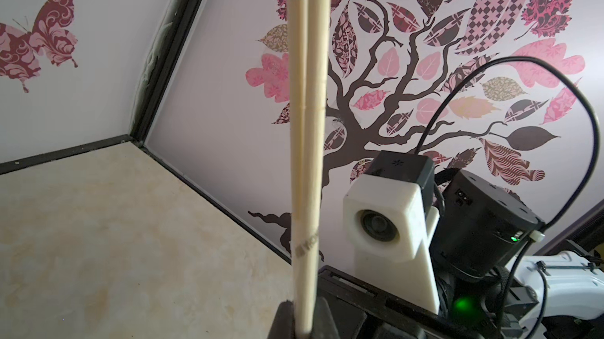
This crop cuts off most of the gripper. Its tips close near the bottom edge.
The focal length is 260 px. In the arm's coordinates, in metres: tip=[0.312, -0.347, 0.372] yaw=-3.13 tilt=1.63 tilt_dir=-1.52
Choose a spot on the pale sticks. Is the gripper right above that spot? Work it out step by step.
Pale sticks: at (307, 126)
Spot straight below the gripper: below the image
Offset right in the image ≈ -0.033 m
Offset up in the image ≈ -0.006 m (measured parallel to the ground, though from here the point appears above the landing spot)
Image right, in the arm's axes = (cos(yaw), sin(yaw)) = (cos(-3.13), sin(-3.13)) = (-1.000, -0.012)
Image up, in the arm's axes = (-sin(yaw), cos(yaw)) = (0.012, -1.000)
Move = offset right × image right + offset up × image up = -0.033 × (-1.000, -0.012) + (-0.006) × (0.012, -1.000) = (0.033, 0.006) m
Goal = tip + move = (0.312, -0.347) + (0.033, 0.006) = (0.345, -0.341) m
Distance to move = √(0.033² + 0.006²) = 0.034 m
Lined up (within 0.02 m)? 0.034 ≥ 0.02, so no
